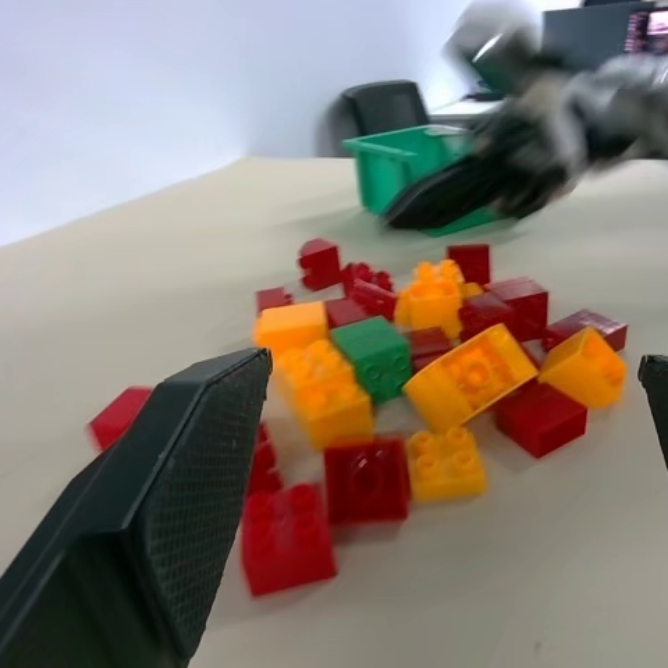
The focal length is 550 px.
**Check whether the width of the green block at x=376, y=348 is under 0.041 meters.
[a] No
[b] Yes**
b

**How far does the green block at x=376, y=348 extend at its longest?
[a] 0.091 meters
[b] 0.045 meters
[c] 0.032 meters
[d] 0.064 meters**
b

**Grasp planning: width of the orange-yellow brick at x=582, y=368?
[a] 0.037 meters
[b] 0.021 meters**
a

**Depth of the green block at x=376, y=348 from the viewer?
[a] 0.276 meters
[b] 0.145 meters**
a

